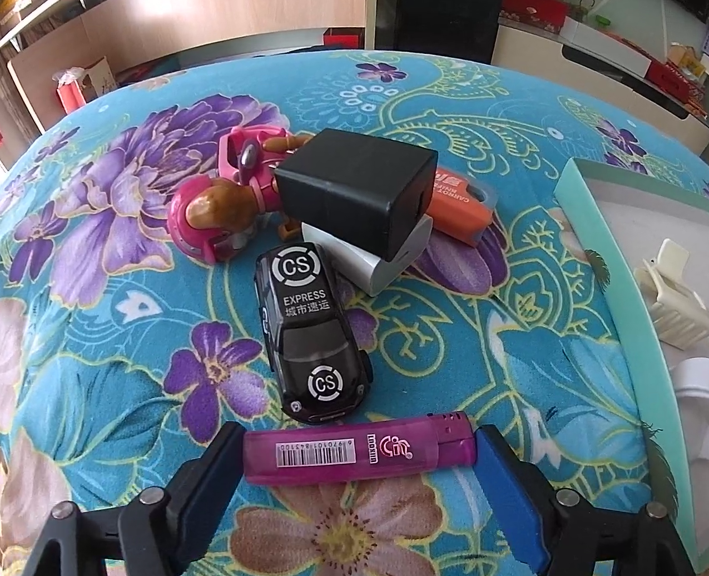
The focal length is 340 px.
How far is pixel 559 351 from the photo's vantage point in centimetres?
13.1

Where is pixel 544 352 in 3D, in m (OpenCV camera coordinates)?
(0.083, 0.026, 0.131)

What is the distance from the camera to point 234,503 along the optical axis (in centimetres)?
9.7

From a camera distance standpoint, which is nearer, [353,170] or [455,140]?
[353,170]

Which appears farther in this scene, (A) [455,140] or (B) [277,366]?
(A) [455,140]

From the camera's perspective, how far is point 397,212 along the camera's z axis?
0.364ft

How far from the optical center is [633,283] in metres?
0.118

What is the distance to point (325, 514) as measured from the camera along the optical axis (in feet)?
0.319

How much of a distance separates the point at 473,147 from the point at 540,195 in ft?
0.183

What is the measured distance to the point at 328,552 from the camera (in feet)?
0.292

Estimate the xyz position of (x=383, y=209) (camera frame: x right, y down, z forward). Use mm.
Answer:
(9, -25, 106)

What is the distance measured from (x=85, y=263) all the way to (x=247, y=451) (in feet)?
0.514

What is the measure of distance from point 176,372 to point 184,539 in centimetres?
8.0

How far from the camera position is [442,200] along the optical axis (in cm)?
15.7

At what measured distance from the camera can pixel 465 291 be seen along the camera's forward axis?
15.0 centimetres

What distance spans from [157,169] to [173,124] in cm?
6.7

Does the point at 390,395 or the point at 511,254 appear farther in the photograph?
the point at 511,254

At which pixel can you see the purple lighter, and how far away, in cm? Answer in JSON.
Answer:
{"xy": [360, 455], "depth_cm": 10.1}
